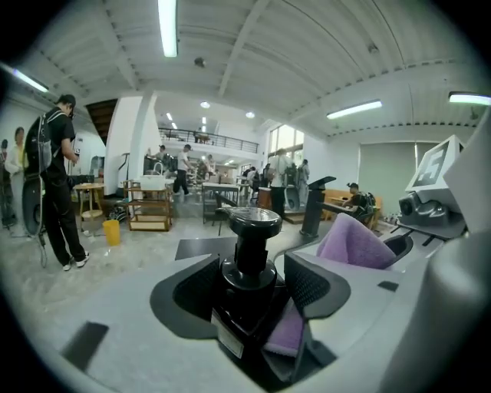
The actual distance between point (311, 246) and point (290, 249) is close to 8.1cm.
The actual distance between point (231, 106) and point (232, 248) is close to 312.2cm.
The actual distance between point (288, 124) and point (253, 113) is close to 105.5cm.
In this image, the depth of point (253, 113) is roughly 254.7cm.
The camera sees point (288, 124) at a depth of 291.1cm.
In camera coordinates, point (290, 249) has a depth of 27.8cm.
